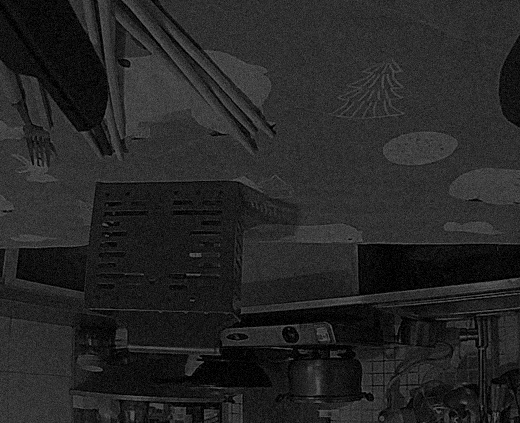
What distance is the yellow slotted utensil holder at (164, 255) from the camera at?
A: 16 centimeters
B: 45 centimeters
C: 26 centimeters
B
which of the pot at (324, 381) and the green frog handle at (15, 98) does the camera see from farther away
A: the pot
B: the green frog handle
A
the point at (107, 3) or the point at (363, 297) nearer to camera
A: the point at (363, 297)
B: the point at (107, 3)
B
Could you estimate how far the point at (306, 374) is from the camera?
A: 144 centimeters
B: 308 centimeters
A
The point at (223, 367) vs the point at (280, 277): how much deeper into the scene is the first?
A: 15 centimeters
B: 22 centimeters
B
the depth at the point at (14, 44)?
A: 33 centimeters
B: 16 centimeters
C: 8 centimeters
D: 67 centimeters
C
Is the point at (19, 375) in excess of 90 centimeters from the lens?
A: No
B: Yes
B
